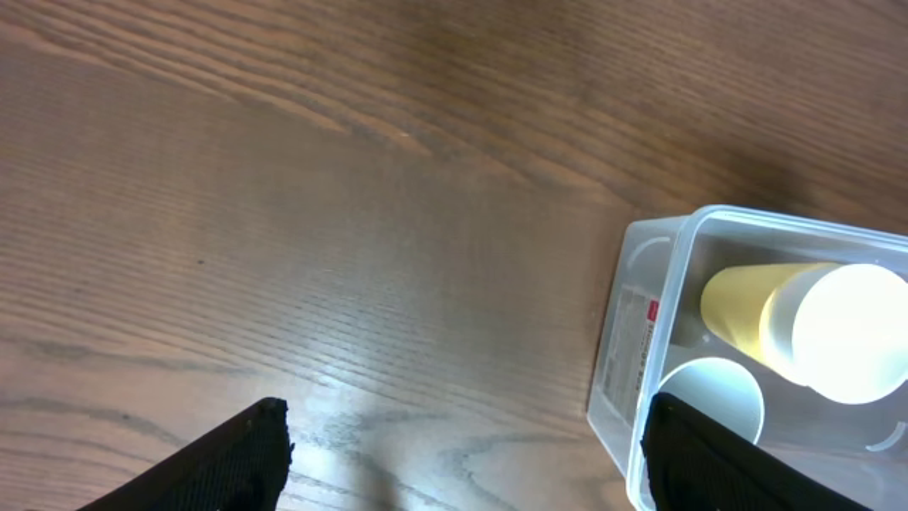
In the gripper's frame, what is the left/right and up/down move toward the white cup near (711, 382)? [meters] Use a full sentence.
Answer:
The sideways and vertical offset from the gripper's axis to the white cup near (711, 382) is 0.157 meters to the right and 0.122 meters down.
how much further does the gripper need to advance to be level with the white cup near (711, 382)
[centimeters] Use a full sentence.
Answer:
Along where the gripper points, the separation between its tips and the white cup near (711, 382) is 14.9 centimeters.
